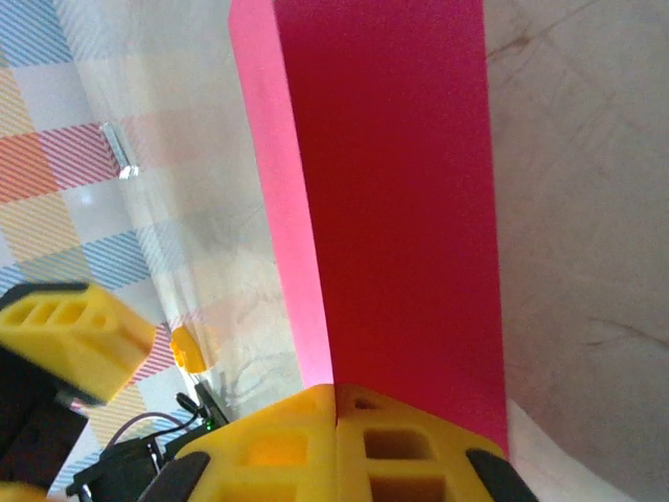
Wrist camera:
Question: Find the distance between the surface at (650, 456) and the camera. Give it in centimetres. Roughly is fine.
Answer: 7

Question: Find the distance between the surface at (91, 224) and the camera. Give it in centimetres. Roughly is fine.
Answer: 64

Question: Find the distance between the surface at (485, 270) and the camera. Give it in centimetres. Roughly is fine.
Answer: 8

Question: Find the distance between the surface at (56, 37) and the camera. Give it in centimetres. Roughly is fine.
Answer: 59

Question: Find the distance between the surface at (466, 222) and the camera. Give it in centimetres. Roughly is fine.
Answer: 7

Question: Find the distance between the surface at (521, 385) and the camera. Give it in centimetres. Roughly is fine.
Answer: 8

